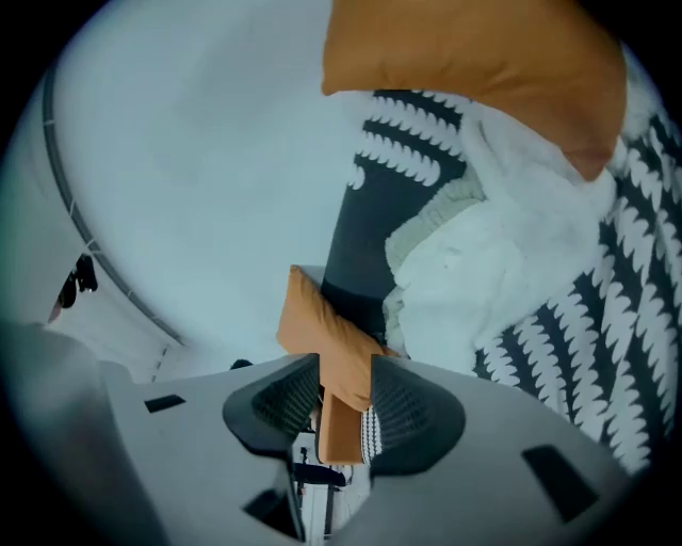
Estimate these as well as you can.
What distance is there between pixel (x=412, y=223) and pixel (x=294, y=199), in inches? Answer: 12.0 inches.
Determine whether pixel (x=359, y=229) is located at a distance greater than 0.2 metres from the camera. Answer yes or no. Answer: Yes.
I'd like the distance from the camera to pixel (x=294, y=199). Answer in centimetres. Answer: 39.8 centimetres.
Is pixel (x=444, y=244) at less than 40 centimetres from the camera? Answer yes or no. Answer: Yes.
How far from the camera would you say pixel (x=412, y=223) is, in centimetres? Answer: 29.5 centimetres.
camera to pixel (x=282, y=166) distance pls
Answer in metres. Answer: 0.334 metres.
